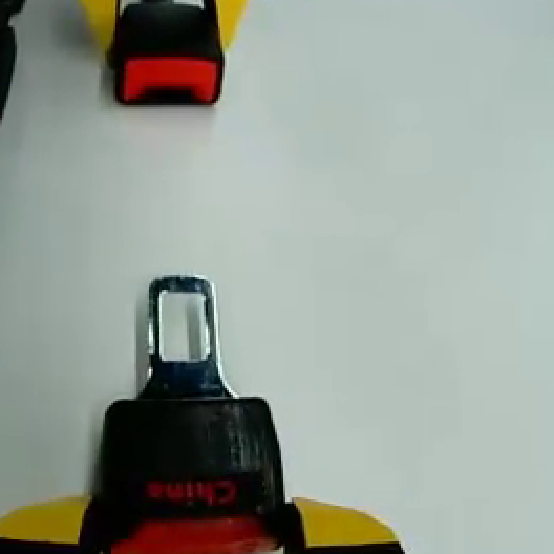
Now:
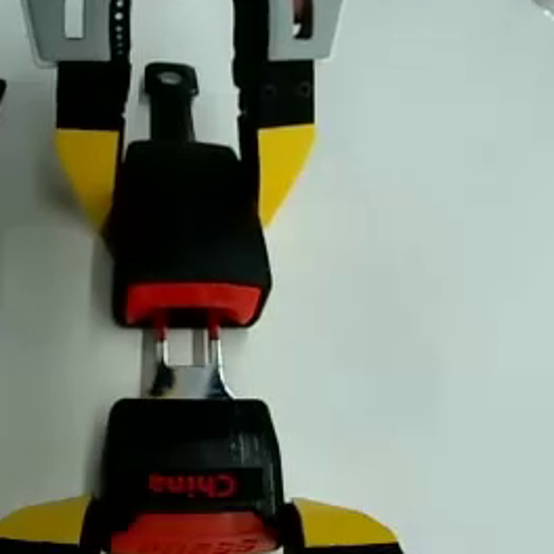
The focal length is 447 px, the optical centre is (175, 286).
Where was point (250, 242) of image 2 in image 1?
[213, 46]
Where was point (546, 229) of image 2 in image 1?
[490, 96]
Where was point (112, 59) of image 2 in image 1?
out of view
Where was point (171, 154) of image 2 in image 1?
[156, 9]
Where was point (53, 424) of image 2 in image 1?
[69, 173]
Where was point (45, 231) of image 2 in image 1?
[64, 68]
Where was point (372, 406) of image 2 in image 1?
[325, 171]
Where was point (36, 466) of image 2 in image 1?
[54, 200]
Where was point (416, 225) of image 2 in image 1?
[359, 72]
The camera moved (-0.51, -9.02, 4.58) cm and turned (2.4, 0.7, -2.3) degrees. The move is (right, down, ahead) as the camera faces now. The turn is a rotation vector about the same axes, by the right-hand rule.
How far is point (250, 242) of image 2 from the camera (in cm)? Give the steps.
Same point in image 1: (213, 46)
Lens distortion: too large to triangulate
Depth by eye ~ 14.9 cm
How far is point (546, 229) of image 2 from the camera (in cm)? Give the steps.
Same point in image 1: (490, 96)
Lens distortion: too large to triangulate
Depth by eye ~ 22.9 cm
